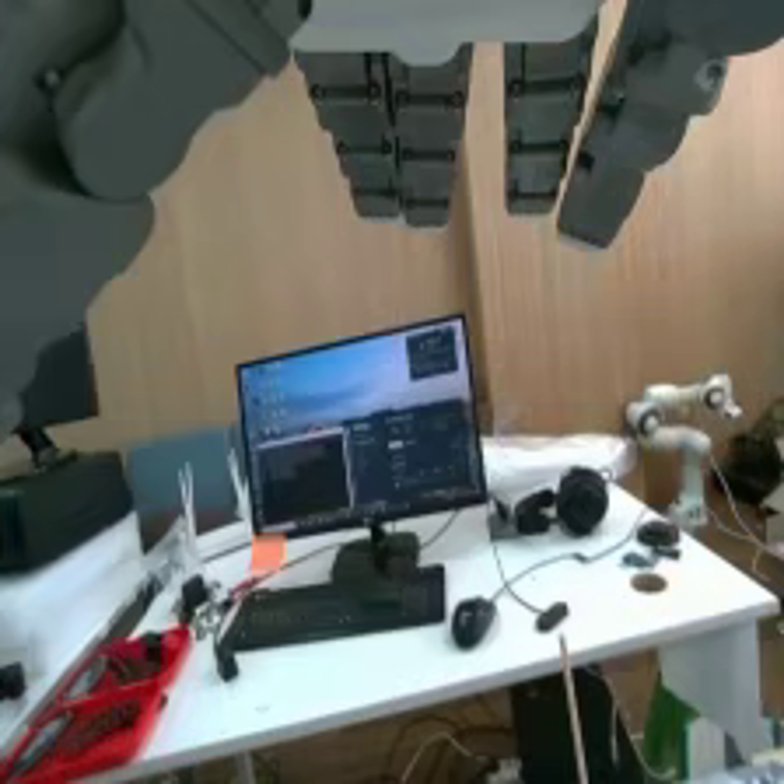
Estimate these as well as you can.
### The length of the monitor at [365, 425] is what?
It measures roughly 53.4 cm.

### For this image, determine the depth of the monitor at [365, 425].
About 110.0 cm.

